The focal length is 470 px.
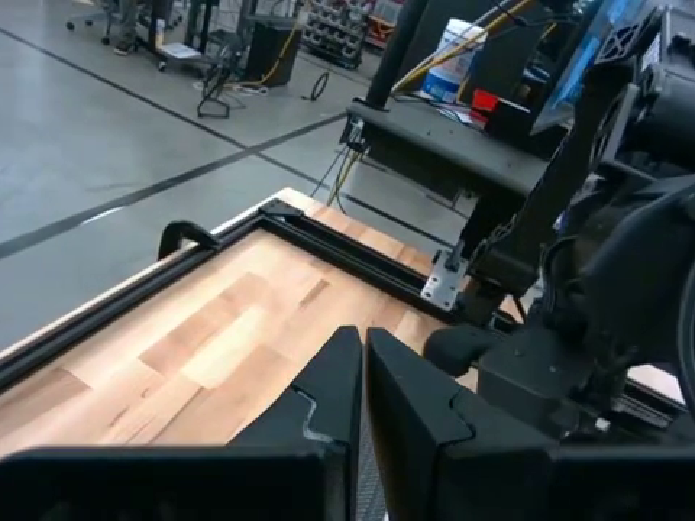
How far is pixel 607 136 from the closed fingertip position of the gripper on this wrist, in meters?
0.230

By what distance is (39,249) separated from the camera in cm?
172.4

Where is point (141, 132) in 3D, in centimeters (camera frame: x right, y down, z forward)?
(-126.6, -78.4, 279.6)

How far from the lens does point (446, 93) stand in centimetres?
130.2

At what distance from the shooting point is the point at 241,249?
2.267 ft

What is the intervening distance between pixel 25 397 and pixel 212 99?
3.534 m

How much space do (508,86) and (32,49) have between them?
3582 mm

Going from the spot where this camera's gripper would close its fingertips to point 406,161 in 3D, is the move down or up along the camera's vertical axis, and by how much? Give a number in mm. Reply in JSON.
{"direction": "up", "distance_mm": 233}

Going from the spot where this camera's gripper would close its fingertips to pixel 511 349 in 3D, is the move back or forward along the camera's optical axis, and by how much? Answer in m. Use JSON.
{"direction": "forward", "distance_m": 0.156}

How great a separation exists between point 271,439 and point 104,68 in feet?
13.486

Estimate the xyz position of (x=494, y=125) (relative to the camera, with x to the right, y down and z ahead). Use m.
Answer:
(0.358, -0.332, 1.173)

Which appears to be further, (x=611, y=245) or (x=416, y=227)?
(x=416, y=227)

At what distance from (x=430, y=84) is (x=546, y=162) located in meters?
0.373

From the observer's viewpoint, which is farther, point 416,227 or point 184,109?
point 184,109

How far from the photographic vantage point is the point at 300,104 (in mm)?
4296

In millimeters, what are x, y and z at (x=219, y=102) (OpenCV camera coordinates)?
(-1005, -1236, 3607)

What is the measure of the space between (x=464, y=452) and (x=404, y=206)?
10.550ft

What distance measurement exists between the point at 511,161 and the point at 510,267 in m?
0.488

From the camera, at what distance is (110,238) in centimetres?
190.8

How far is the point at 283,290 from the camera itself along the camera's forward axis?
2.123 ft

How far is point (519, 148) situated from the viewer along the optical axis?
1163 mm

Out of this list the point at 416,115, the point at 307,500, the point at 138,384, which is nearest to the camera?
the point at 307,500

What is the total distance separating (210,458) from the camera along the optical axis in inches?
1.34

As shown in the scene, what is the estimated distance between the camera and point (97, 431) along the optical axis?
1.282 feet

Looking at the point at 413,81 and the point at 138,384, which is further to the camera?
the point at 413,81

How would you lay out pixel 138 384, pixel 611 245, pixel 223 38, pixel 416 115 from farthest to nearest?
pixel 223 38 > pixel 416 115 > pixel 138 384 > pixel 611 245

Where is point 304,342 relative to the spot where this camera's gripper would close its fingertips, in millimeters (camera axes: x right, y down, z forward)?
(-57, 81, 467)
